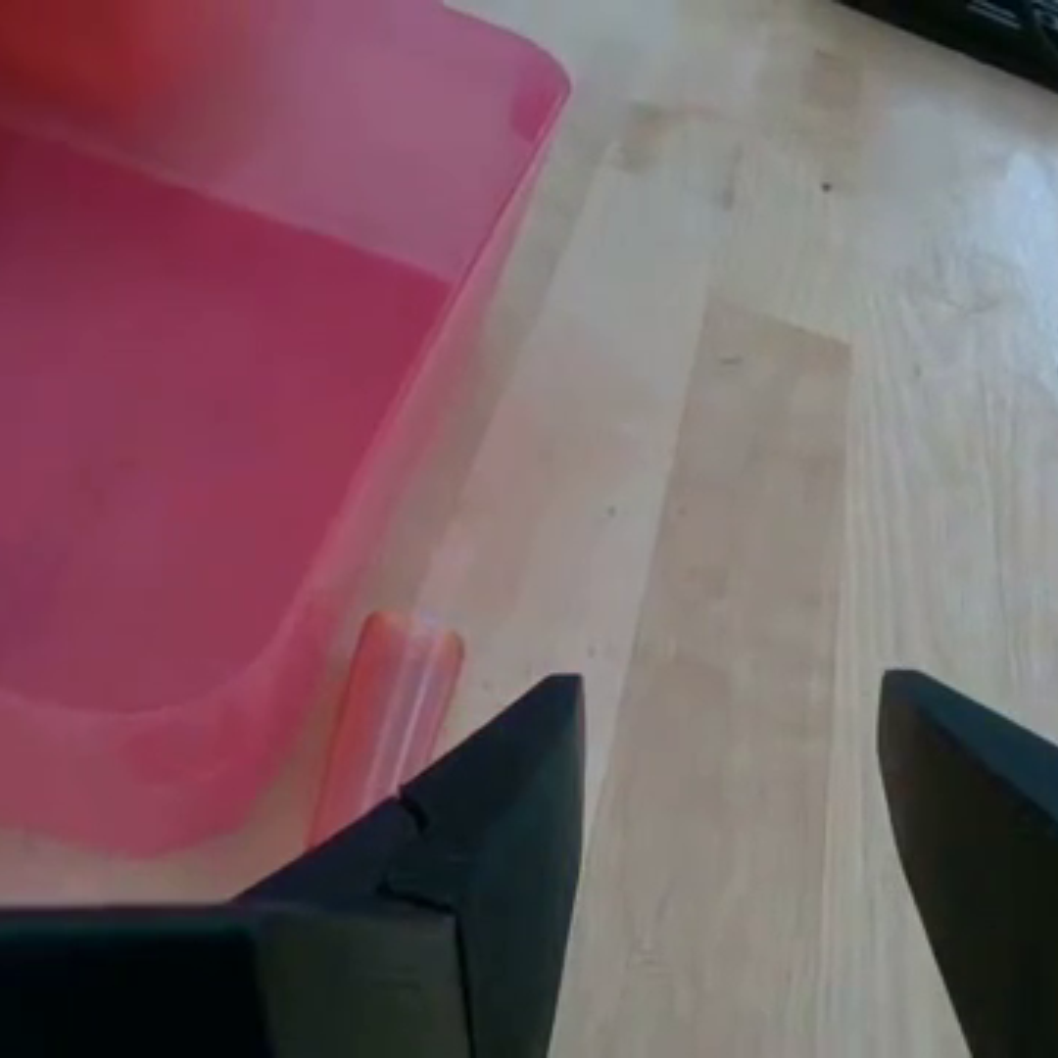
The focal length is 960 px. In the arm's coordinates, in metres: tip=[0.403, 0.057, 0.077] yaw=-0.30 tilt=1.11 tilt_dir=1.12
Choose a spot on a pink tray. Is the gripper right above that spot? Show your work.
Pink tray: pixel (48, 471)
Spot straight below the gripper: (567, 939)
Offset right in the image ≈ -0.113 m
Offset up in the image ≈ 0.078 m
Image right, in the arm's axes = (cos(yaw), sin(yaw)) = (cos(-0.30), sin(-0.30)) = (0.955, -0.296)
Image up, in the arm's axes = (-sin(yaw), cos(yaw)) = (0.296, 0.955)
Move = offset right * image right + offset up * image up = -0.113 * (0.955, -0.296) + 0.078 * (0.296, 0.955) = (-0.085, 0.108) m
New position = tip + move = (0.403, 0.057) + (-0.085, 0.108) = (0.318, 0.165) m
Length of the move = sqrt((-0.085)^2 + 0.108^2) = 0.137 m
Lined up (within 0.02 m)? 0.137 >= 0.02, so no
